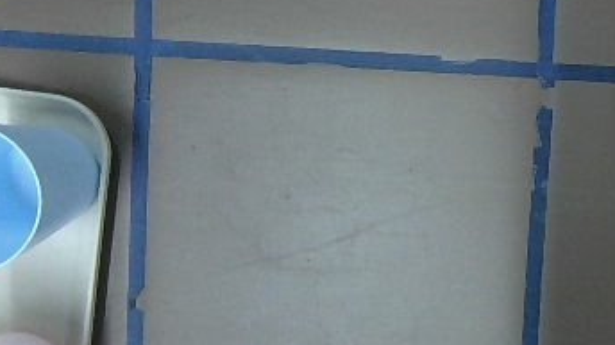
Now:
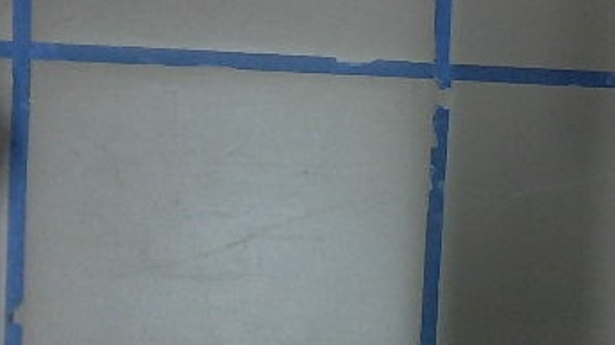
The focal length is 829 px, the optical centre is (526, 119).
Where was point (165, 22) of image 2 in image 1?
[279, 21]
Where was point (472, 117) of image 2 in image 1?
[576, 117]
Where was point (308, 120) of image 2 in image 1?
[414, 118]
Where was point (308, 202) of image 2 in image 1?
[413, 200]
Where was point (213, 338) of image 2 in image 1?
[320, 331]
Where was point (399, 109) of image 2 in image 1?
[503, 109]
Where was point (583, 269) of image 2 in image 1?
out of view
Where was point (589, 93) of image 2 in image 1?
out of view
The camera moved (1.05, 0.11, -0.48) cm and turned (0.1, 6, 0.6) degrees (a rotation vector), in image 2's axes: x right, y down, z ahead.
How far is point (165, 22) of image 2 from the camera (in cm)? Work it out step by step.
Same point in image 1: (279, 21)
Lens distortion: small
With the camera's turn undone = (279, 21) rotated by (-0.1, -6, -0.6) degrees = (180, 22)
Parallax in x = 180 − 165 = 15 px
Pixels from centre = 180 − 526 = -346 px
Depth = (focal length × move right − pixels from centre × move ahead) ÷ parallax = (829 × 1.05 − (-346) × (-0.48)) ÷ 15 = (870.45 − 166.08) ÷ 15 = 704.37 ÷ 15 = 47.0 cm
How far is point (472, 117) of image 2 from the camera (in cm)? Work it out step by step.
Same point in image 1: (576, 117)
Lens distortion: small
With the camera's turn undone = (576, 117) rotated by (-0.1, -6, -0.6) degrees = (489, 118)
Parallax in x = 489 − 472 = 17 px
Pixels from centre = 489 − 526 = -37 px
Depth = (focal length × move right − pixels from centre × move ahead) ÷ parallax = (829 × 1.05 − (-37) × (-0.48)) ÷ 17 = (870.45 − 17.76) ÷ 17 = 852.69 ÷ 17 = 50.2 cm
